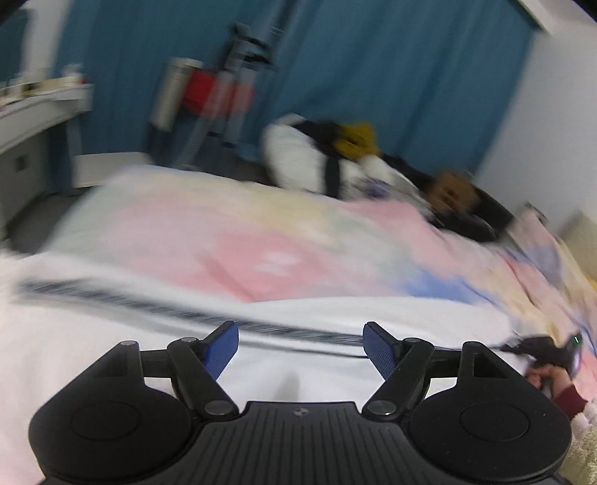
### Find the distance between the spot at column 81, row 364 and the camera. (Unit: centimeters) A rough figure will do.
Roughly 19 cm from the viewpoint.

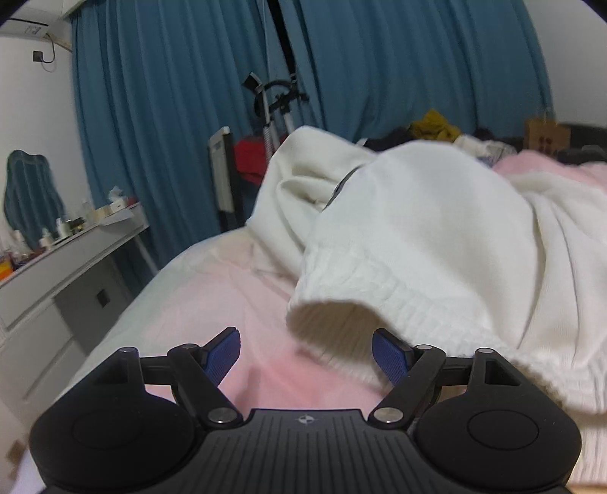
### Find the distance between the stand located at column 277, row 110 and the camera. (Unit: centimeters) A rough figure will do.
Roughly 111 cm from the viewpoint.

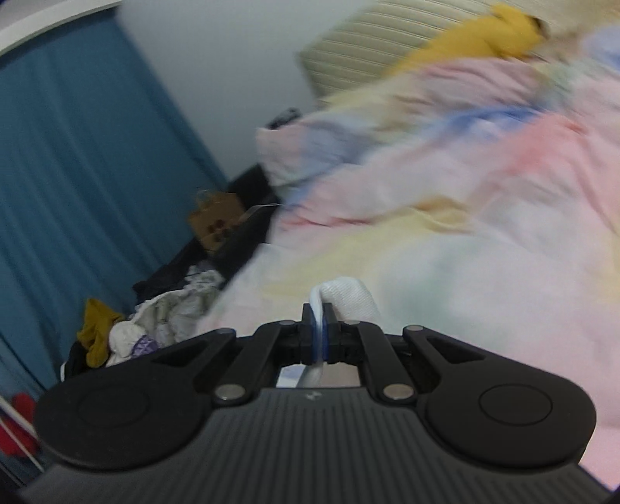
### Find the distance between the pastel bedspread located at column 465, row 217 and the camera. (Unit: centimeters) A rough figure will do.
Roughly 39 cm from the viewpoint.

